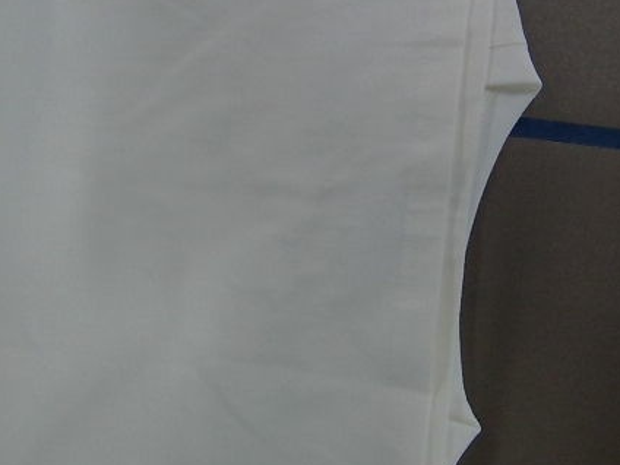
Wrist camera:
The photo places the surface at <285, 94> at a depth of 0.34 m.
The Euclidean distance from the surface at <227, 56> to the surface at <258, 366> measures 0.16 m.
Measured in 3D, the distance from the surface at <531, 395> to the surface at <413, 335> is 0.06 m.
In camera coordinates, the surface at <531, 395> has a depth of 0.31 m.
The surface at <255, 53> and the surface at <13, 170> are 0.14 m apart.
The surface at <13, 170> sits 0.35 m from the camera.
